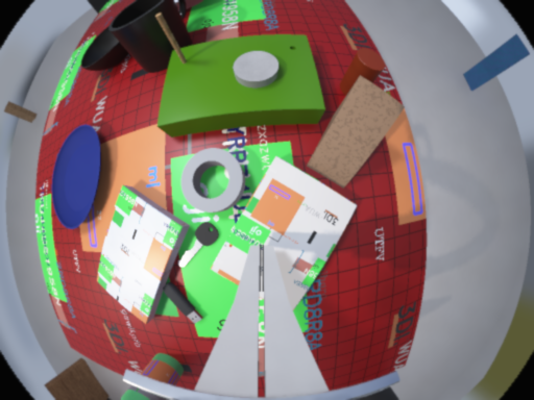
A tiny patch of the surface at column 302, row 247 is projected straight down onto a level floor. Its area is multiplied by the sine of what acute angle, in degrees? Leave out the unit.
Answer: 90
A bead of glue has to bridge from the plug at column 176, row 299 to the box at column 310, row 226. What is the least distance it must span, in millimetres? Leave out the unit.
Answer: 50
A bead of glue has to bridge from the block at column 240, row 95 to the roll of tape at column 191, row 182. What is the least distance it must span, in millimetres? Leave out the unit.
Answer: 25
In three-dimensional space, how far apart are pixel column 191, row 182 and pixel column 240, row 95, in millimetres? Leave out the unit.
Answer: 85
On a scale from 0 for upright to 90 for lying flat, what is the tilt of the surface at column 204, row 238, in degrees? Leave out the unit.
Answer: 89
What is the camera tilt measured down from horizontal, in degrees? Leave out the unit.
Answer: 87
